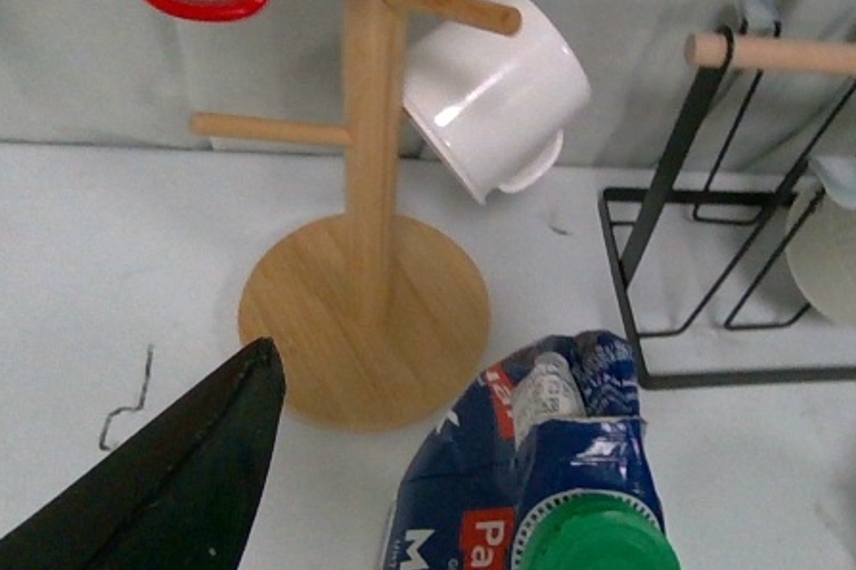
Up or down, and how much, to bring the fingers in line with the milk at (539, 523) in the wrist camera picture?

down by 5.5 cm

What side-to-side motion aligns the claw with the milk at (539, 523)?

left by 0.4 cm

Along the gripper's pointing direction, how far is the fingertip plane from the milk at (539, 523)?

1.4 cm

